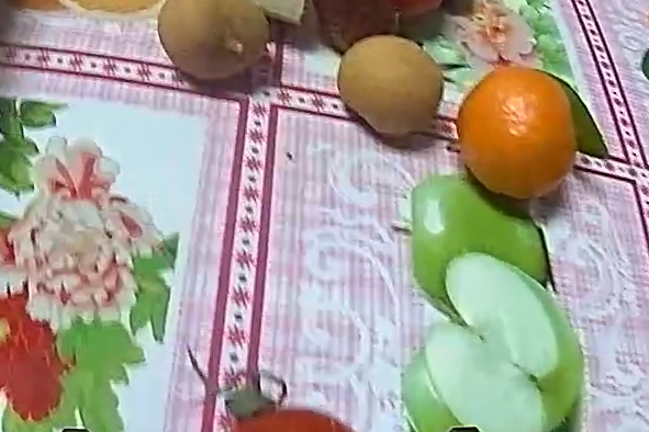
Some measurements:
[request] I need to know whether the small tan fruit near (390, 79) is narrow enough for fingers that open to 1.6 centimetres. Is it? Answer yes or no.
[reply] No.
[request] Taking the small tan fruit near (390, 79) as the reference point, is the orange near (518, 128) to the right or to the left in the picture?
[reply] Right.
